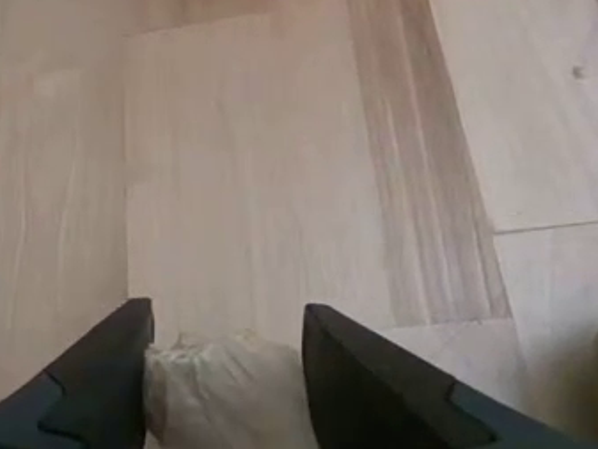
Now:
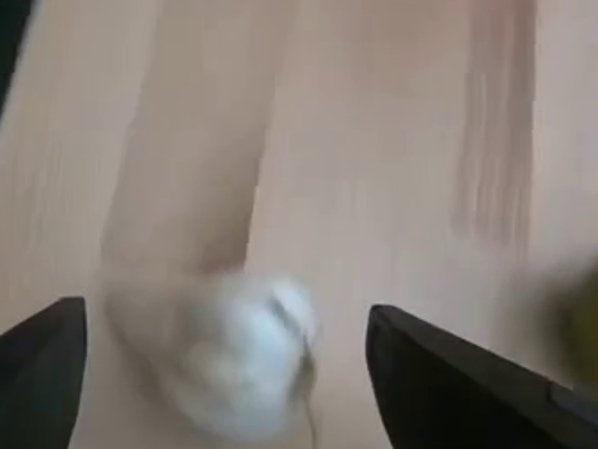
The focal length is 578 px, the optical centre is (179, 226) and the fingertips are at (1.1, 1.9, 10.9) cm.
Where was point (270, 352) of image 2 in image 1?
out of view
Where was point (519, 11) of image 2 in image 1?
[406, 9]
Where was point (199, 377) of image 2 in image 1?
out of view
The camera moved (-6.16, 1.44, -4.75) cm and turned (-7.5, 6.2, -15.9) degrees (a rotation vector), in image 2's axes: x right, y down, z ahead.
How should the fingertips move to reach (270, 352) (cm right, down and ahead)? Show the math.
Match in image 1: out of view, so can't triangulate
Estimated depth ~ 14.6 cm
Right of the camera = (x - centre x) * depth / focal length = (270 - 179) * 14.6 / 578 = 2.3 cm
Down from the camera = (y - centre y) * depth / focal length = (352 - 226) * 14.6 / 578 = 3.2 cm
From the fingertips = (right, down, depth) - fingertips = (2.3, 3.2, 14.6) - (1.1, 1.9, 10.9) = (1.2, 1.3, 3.7) cm
Between the fingers? no
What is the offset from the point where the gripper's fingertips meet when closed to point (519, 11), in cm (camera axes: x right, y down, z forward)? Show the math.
Match in image 1: (406, 9)
Lens distortion: small
Without the rotation = (406, 9) rotated by (7.5, -6.2, 15.9) degrees = (408, -5)
Shift in x = 408 - 519 = -111 px
Pixels from centre = 408 - 179 = 229 px
Depth = (focal length * move right - pixels from centre * move ahead) / shift = (578 * (-6.16) - 229 * (-4.75)) / (-111) = (-3560.48 - (-1087.75)) / (-111) = -2472.73 / (-111) = 22.3 cm
Right of the camera ~ 13.3 cm
Down from the camera ~ -8.4 cm
From the fingertips = (right, down, depth) - fingertips = (13.3, -8.4, 22.3) - (1.1, 1.9, 10.9) = (12.2, -10.3, 11.4) cm
Between the fingers? no
